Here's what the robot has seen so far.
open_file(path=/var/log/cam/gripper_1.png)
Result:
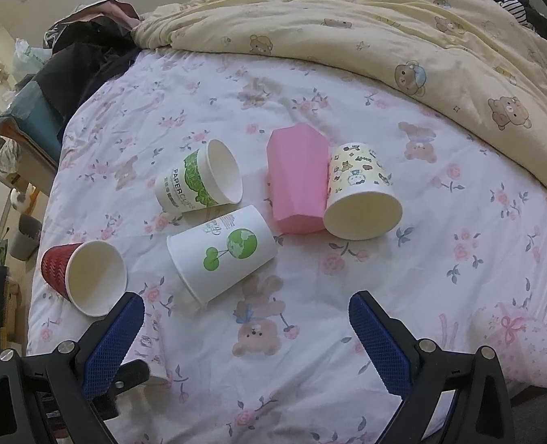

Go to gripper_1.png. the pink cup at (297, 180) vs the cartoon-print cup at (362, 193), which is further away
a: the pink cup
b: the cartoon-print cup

a

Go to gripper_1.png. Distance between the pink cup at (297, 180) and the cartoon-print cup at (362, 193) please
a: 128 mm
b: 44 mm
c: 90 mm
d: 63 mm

d

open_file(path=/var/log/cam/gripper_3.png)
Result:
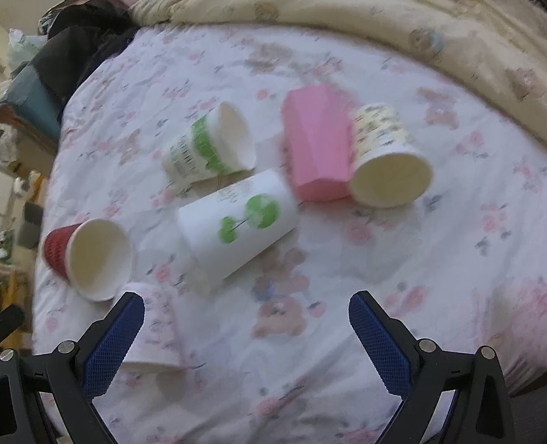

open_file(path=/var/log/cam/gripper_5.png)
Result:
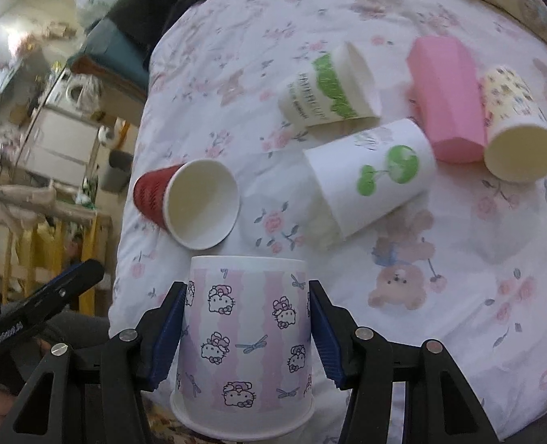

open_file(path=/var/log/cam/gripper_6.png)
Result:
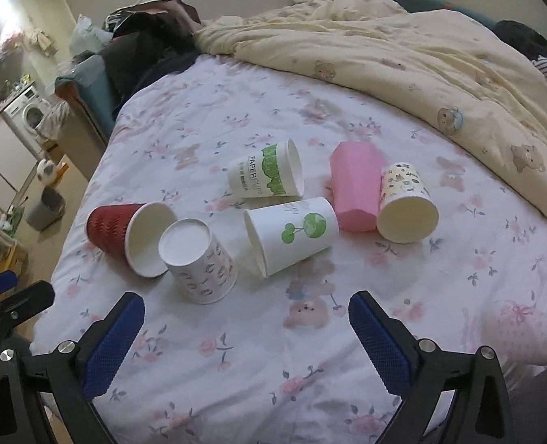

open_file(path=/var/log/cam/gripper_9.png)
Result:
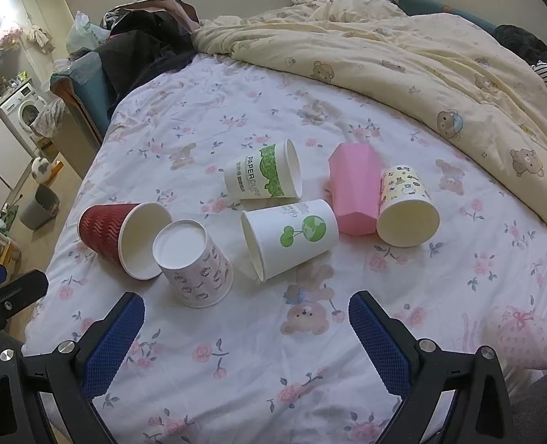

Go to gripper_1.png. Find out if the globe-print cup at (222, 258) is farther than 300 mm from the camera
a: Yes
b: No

b

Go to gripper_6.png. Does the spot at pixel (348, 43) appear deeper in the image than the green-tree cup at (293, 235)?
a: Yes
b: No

a

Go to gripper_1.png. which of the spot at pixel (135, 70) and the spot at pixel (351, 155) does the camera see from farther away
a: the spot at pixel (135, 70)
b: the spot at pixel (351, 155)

a

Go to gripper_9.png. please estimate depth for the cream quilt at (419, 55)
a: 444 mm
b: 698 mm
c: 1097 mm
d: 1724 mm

a

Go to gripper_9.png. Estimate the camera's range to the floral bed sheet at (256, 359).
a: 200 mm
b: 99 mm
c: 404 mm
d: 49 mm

a

